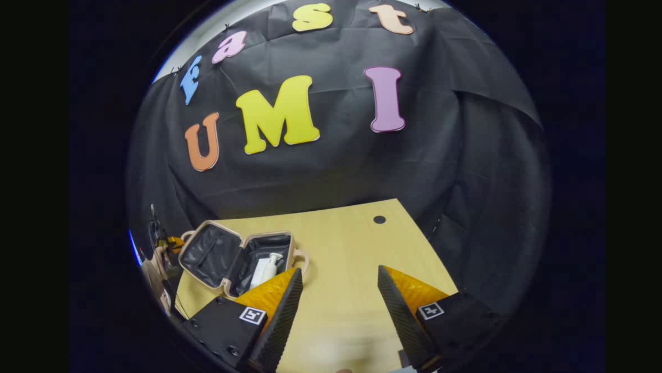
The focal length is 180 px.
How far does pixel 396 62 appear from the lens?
525 mm

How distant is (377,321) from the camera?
0.32m

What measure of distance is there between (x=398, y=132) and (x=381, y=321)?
0.77 m

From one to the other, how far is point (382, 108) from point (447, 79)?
18.48 inches

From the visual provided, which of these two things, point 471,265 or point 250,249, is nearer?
point 250,249

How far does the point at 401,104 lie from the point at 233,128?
743 mm

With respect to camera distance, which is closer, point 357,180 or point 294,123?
point 294,123

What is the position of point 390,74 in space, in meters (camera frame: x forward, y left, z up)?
(0.543, -0.233, 0.518)

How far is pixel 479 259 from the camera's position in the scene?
67.9cm

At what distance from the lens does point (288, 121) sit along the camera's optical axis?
0.65 metres

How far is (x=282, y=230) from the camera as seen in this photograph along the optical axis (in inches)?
29.61

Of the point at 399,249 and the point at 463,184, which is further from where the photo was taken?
the point at 463,184

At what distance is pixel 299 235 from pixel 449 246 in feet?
3.24

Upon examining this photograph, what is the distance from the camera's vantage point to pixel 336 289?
1.469ft

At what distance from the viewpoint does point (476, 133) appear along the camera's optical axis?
2.053ft

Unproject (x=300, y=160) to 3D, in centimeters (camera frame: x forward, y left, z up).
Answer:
(72.8, 13.0, 12.6)

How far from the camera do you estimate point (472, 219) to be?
743 mm

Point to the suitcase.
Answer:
(203, 254)

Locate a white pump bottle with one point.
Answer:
[271, 267]
